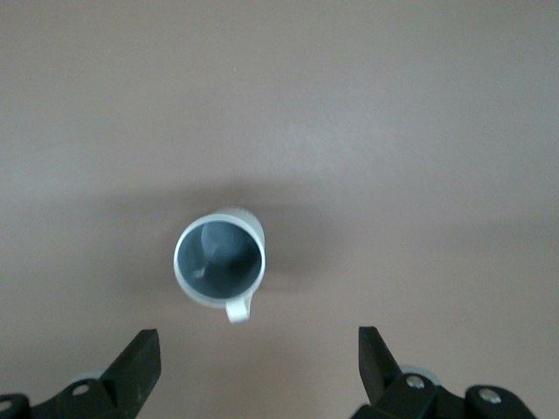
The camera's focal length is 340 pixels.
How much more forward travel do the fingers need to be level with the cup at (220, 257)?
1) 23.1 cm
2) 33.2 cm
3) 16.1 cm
1) 23.1 cm
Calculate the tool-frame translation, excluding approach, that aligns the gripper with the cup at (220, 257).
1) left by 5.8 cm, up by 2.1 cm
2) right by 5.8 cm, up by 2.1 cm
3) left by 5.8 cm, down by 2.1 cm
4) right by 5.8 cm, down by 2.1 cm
3) left by 5.8 cm, down by 2.1 cm
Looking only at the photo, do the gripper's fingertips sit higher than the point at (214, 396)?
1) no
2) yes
2) yes
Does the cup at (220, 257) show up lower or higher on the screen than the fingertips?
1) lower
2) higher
2) higher
